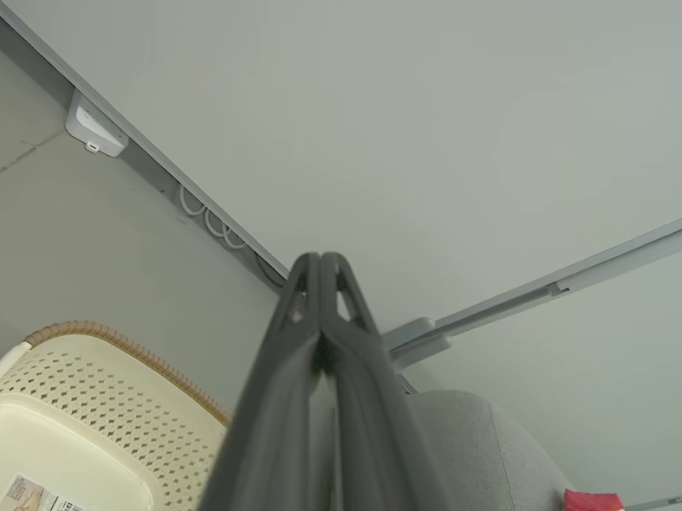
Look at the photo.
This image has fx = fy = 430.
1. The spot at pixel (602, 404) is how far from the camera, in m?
Looks like 1.084 m.
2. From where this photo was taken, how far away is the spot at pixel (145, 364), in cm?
It's 42.2 cm away.
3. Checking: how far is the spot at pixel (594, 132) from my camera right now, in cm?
About 63.1 cm.
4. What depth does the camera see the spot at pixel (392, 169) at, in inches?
27.0 in or so.
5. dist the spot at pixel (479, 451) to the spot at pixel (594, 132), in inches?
I'd say 19.5 in.
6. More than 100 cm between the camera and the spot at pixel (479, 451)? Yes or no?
No.
